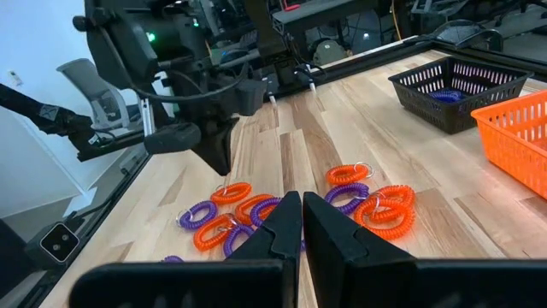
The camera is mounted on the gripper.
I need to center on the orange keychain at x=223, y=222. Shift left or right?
left
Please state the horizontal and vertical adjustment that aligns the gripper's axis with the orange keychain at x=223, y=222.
7.9 cm left, then 15.1 cm down
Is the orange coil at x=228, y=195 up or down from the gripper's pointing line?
down
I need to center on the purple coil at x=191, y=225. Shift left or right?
left
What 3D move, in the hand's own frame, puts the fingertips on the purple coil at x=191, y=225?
12.4 cm left, then 16.1 cm down, then 21.5 cm forward
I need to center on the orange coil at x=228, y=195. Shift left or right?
left
